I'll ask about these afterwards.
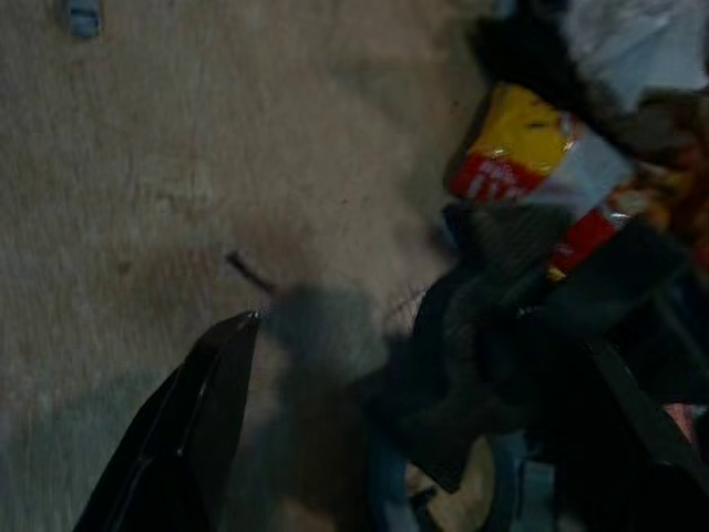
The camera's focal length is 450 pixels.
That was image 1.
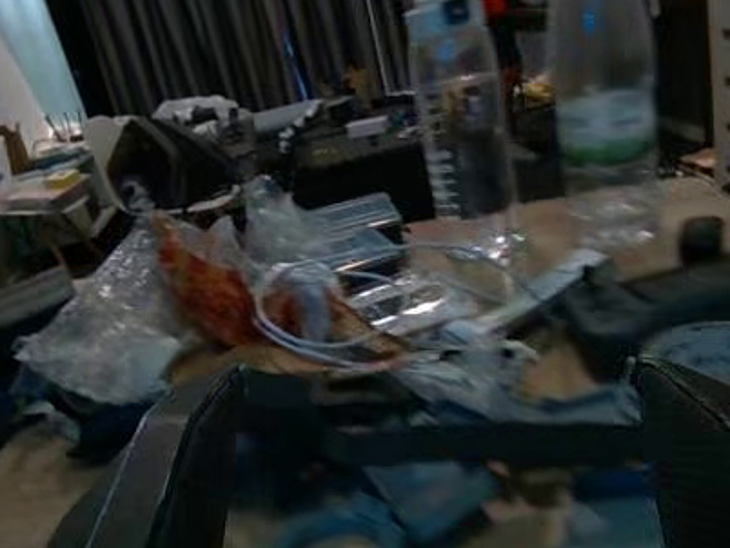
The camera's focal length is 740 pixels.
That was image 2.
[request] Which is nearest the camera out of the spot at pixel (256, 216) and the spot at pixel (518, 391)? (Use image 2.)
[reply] the spot at pixel (518, 391)
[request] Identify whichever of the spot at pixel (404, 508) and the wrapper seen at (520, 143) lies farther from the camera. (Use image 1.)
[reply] the wrapper seen at (520, 143)
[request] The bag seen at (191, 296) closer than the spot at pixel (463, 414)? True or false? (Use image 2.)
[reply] false
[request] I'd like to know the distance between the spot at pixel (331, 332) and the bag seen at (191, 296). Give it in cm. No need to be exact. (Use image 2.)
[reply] 8 centimeters
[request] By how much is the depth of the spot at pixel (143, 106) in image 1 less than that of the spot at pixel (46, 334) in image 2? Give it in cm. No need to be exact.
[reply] 23 centimeters
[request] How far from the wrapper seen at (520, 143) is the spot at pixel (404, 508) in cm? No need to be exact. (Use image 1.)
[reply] 17 centimeters
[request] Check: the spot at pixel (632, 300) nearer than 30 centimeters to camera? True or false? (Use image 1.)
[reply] true
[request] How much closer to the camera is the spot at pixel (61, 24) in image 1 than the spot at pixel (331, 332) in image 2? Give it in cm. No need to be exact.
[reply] 26 centimeters
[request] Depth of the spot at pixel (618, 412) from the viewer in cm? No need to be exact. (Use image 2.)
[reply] 33 centimeters
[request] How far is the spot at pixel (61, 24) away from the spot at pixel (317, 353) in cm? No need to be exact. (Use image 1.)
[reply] 16 centimeters
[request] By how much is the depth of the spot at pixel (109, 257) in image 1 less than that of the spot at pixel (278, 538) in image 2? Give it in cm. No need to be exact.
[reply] 16 centimeters
